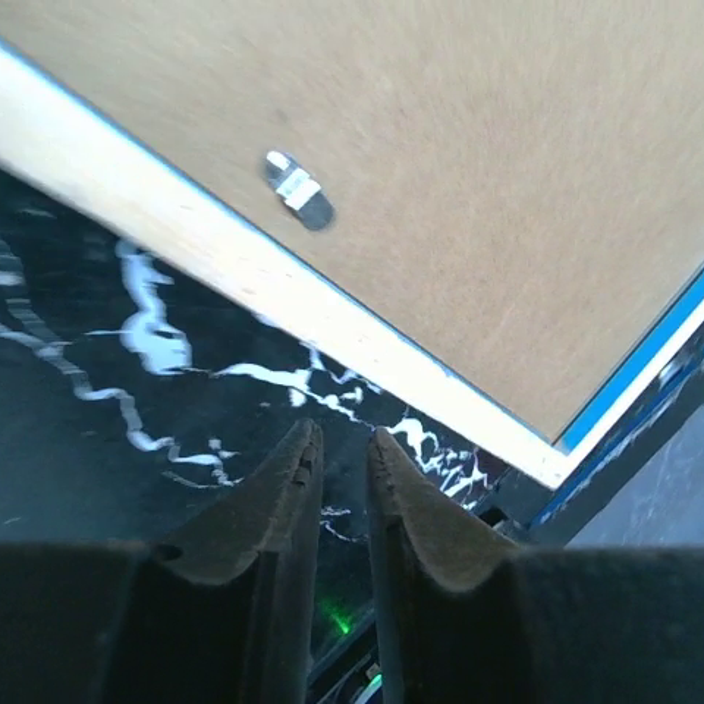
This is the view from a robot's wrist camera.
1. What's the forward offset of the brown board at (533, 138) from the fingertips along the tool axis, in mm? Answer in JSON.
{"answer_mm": 71}
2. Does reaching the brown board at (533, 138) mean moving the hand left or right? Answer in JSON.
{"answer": "right"}
